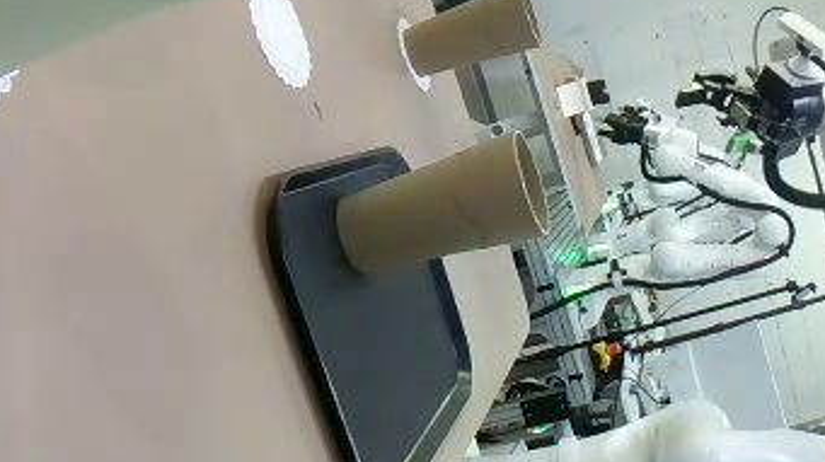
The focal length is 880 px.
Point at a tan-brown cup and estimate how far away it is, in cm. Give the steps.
Pixel: (480, 199)
Opposite edges: (344, 244), (537, 180)
Span in the image = √((537 - 344)² + (244 - 180)²) = 203 px
Physical span ≈ 16.0 cm
Distance = focal length × physical span / span in the image = 880 × 16.0 / 203 = 69.4 cm
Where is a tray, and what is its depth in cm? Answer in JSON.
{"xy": [383, 337], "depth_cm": 77.5}
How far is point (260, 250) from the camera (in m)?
0.58
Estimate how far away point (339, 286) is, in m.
0.70
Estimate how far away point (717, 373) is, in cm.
274.3
